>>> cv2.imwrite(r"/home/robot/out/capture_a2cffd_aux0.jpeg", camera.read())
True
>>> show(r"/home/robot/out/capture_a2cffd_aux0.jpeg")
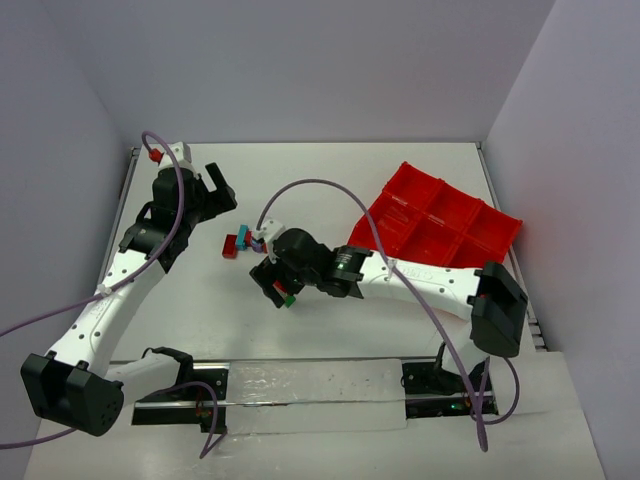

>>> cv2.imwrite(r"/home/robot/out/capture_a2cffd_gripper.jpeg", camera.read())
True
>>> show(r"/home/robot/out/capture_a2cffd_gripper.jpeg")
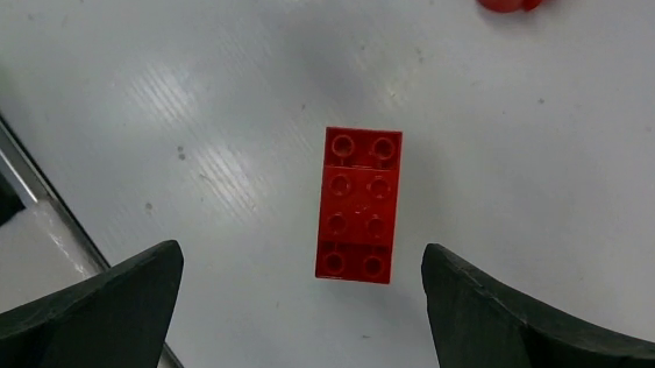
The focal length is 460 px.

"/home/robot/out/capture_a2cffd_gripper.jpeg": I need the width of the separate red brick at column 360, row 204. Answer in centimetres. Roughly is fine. 3
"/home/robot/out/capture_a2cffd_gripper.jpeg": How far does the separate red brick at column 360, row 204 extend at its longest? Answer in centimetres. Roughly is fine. 6
